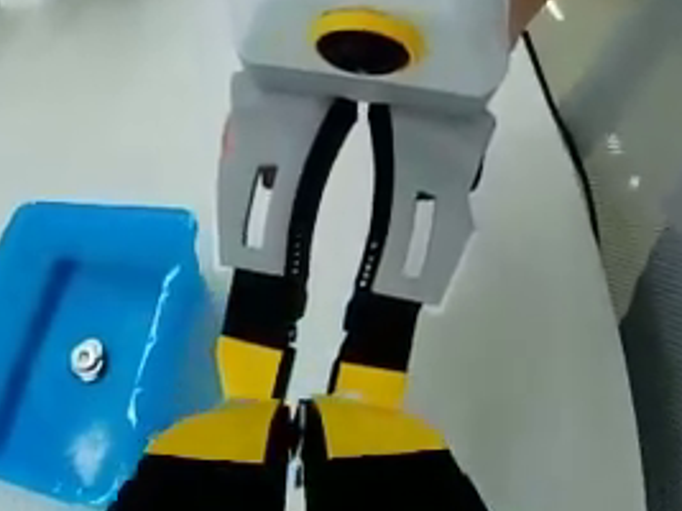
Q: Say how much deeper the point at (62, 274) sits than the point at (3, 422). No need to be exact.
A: 7 centimetres
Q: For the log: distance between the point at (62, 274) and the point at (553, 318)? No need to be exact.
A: 31 centimetres
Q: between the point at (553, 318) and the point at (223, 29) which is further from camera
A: The point at (223, 29)
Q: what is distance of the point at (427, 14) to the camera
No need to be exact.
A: 11 centimetres
